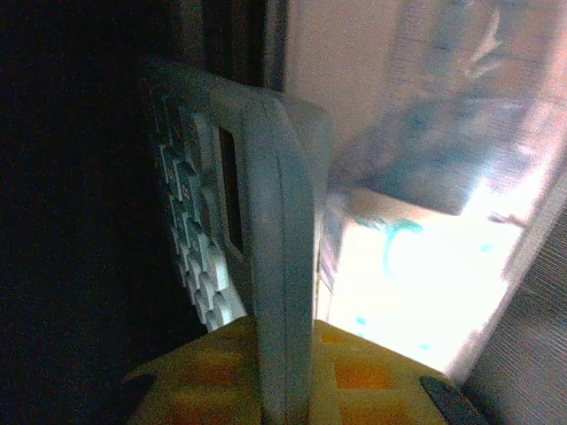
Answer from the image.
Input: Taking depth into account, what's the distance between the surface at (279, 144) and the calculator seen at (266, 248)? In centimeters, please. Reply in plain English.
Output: Straight-line distance, the surface at (279, 144) to the calculator seen at (266, 248): 1.6 cm.
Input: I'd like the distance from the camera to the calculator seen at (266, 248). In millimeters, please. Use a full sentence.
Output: The calculator seen at (266, 248) has a depth from the camera of 54 mm.
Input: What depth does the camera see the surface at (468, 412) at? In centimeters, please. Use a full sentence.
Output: The surface at (468, 412) has a depth from the camera of 5.5 cm.
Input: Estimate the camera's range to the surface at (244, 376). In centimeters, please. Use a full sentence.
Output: Along the camera's viewing axis, the surface at (244, 376) is 6.4 cm out.
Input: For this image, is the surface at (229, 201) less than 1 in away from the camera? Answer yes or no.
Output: No
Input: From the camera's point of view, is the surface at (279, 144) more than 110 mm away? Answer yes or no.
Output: No
